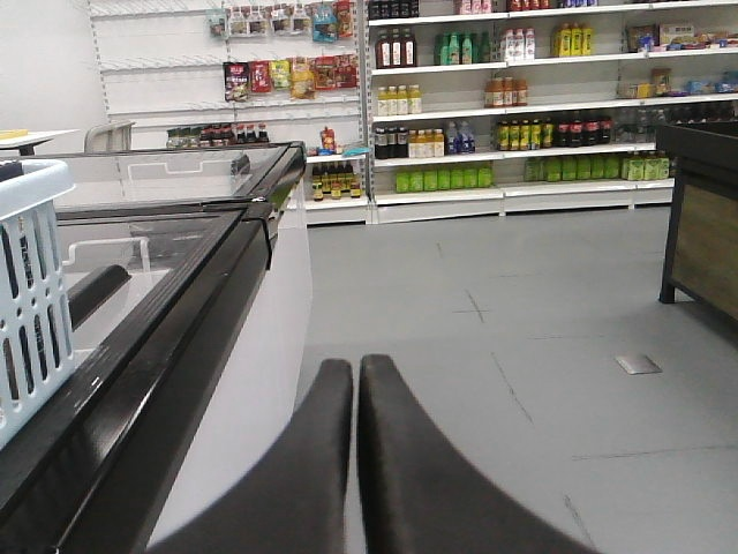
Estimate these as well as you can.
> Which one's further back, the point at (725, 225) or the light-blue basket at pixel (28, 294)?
the point at (725, 225)
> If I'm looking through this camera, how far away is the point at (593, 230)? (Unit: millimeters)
~3565 mm
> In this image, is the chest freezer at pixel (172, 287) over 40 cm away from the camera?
yes
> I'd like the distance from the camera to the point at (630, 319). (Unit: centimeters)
~235.7 cm
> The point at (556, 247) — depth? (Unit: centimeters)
~330.4 cm
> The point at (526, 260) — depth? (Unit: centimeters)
~311.2 cm
